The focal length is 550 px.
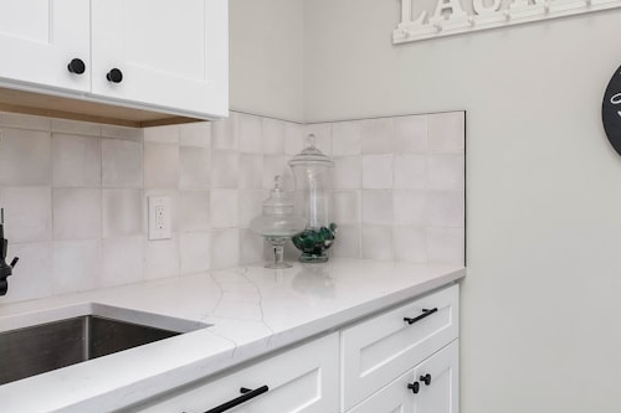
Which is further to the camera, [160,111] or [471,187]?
[471,187]

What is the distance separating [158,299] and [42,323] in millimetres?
253

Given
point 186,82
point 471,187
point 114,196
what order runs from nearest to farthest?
1. point 186,82
2. point 114,196
3. point 471,187

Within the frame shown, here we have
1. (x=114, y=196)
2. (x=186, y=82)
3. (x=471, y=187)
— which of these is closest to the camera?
(x=186, y=82)

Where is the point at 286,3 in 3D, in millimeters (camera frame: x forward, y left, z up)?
(2182, 96, 818)

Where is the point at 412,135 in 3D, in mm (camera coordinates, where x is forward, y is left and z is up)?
(1998, -374, 261)

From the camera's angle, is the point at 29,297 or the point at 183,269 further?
the point at 183,269

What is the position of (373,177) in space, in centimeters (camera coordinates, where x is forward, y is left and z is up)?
(209, -24, 11)

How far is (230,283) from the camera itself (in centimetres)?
159

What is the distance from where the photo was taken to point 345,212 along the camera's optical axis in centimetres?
216

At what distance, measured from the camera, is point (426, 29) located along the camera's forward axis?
6.39 feet

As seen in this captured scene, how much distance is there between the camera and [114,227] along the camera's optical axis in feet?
5.02

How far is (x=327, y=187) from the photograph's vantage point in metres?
2.15

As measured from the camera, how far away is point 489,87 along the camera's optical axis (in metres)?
1.85

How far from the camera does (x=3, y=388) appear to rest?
77cm

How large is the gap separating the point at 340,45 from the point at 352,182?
1.81ft

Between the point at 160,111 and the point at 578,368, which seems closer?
the point at 160,111

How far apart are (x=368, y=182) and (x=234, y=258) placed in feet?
1.92

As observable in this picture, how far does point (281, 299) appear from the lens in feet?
4.42

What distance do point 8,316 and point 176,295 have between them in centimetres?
37

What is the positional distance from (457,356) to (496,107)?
2.82 ft

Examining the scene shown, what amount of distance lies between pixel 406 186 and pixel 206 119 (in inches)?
36.3

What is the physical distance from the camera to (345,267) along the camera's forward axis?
192cm
